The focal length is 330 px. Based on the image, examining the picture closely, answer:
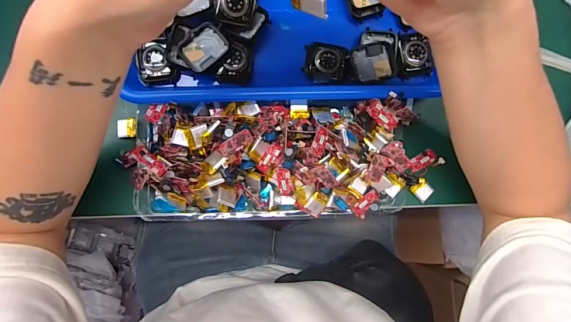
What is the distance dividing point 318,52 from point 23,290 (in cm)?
29.7

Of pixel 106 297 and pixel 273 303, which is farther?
pixel 106 297

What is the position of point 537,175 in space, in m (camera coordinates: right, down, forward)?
(0.192, 0.011, 0.255)

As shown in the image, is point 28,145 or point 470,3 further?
point 28,145

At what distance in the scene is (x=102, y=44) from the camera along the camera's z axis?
171 millimetres

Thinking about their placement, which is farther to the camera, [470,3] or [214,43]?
[214,43]

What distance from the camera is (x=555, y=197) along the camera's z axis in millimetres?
266

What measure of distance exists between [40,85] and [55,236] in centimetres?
15.2

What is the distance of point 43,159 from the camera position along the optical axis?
22.0 centimetres

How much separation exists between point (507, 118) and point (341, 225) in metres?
0.352

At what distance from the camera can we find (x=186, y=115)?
1.025 ft

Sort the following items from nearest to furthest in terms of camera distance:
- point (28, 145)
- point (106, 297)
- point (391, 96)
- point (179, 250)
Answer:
point (28, 145), point (391, 96), point (179, 250), point (106, 297)

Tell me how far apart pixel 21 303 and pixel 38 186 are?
7.7cm

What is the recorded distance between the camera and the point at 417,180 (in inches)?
13.53

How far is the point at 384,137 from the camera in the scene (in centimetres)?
32.2

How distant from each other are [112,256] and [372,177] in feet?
2.392

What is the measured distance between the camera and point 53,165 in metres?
0.228

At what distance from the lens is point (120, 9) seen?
5.71 inches

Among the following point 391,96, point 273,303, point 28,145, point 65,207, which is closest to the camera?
point 28,145

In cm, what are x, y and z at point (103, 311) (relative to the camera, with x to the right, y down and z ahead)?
(-38.6, 31.9, 70.8)

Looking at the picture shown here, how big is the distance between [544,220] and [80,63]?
0.337 m

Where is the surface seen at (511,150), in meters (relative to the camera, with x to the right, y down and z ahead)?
(0.170, -0.008, 0.252)

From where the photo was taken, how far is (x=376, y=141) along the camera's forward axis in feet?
1.076
